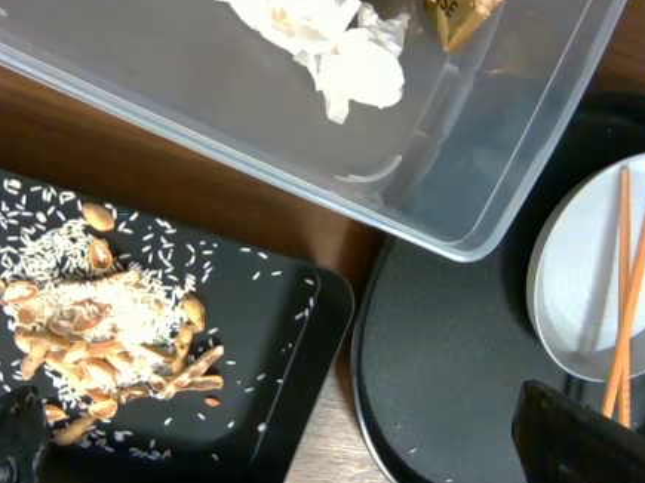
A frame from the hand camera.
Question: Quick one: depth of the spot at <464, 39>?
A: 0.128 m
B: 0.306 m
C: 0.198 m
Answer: B

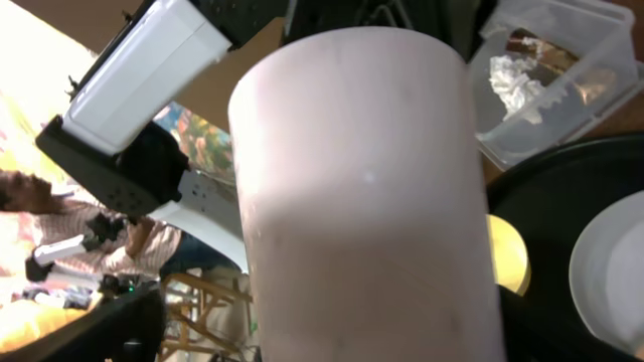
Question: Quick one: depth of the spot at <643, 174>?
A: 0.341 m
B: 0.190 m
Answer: A

